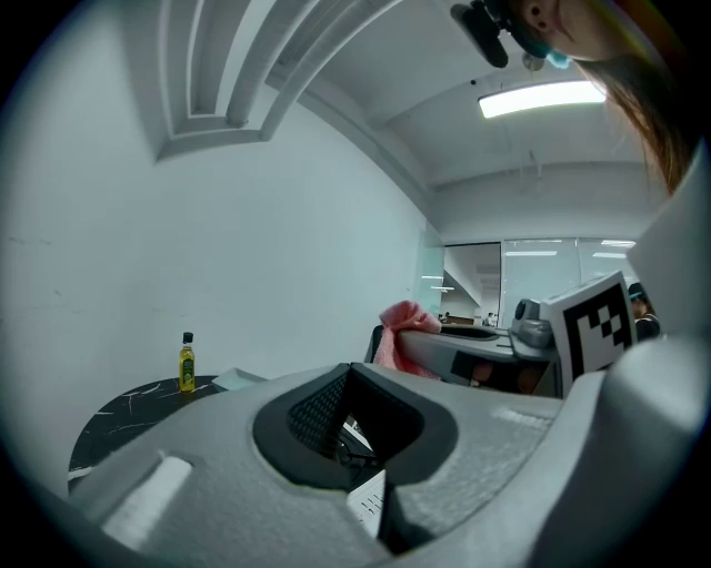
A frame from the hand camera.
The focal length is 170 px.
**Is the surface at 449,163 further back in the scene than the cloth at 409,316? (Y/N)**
Y.

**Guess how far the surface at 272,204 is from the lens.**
0.90 meters.

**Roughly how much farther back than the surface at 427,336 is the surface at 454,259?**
3.31 meters.

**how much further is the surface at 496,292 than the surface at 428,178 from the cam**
1.08 meters.

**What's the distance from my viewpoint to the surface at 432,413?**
0.05 meters.

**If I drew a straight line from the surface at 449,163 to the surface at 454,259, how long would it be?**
2.03 meters.

